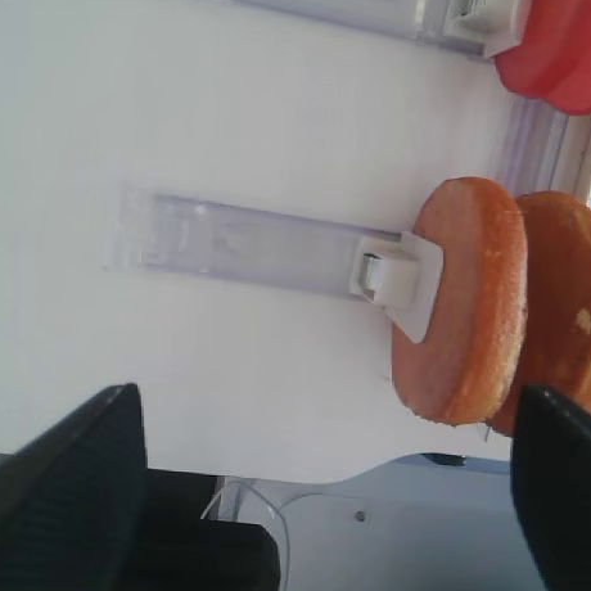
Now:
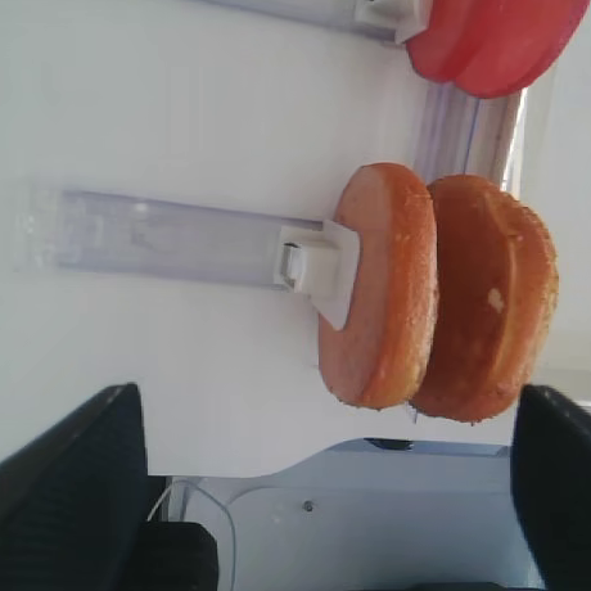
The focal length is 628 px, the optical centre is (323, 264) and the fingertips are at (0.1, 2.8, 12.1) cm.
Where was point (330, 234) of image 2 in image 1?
[409, 246]
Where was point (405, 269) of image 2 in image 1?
[494, 285]
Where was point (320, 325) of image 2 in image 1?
[394, 337]
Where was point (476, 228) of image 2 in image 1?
[564, 246]
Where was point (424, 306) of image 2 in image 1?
[512, 324]
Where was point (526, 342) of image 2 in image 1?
out of view
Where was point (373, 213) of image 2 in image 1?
[459, 228]
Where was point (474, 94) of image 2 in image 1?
[565, 110]
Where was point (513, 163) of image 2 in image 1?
out of view
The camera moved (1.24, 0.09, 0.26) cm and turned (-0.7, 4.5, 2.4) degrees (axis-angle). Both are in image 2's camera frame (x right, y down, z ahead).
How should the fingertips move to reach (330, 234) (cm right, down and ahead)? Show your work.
Match in image 1: (409, 246)
Lens distortion: small
With the camera's turn undone = (409, 246) rotated by (0.7, -4.5, -2.4) degrees = (358, 236)
Parallax in x = 358 - 330 = 28 px
Pixels from centre = 358 - 323 = 35 px
Depth = (focal length * move right - pixels from centre * move ahead) / parallax = (628 * 1.24 - 35 * 0.26) / 28 = (778.72 - 9.1) / 28 = 769.62 / 28 = 27.5 cm
Right of the camera = (x - centre x) * depth / focal length = (330 - 323) * 27.5 / 628 = 0.3 cm
Down from the camera = (y - centre y) * depth / focal length = (234 - 264) * 27.5 / 628 = -1.3 cm
From the fingertips = (right, down, depth) - fingertips = (0.3, -1.3, 27.5) - (0.1, 2.8, 12.1) = (0.2, -4.1, 15.4) cm
Between the fingers? no
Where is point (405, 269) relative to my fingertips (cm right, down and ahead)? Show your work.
Match in image 1: (494, 285)
Lens distortion: small
With the camera's turn undone = (494, 285) rotated by (0.7, -4.5, -2.4) degrees = (443, 271)
Parallax in x = 443 - 405 = 38 px
Pixels from centre = 443 - 323 = 120 px
Depth = (focal length * move right - pixels from centre * move ahead) / parallax = (628 * 1.24 - 120 * 0.26) / 38 = (778.72 - 31.2) / 38 = 747.52 / 38 = 19.7 cm
Right of the camera = (x - centre x) * depth / focal length = (405 - 323) * 19.7 / 628 = 2.6 cm
Down from the camera = (y - centre y) * depth / focal length = (269 - 264) * 19.7 / 628 = 0.2 cm
From the fingertips = (right, down, depth) - fingertips = (2.6, 0.2, 19.7) - (0.1, 2.8, 12.1) = (2.5, -2.6, 7.6) cm
Between the fingers? no
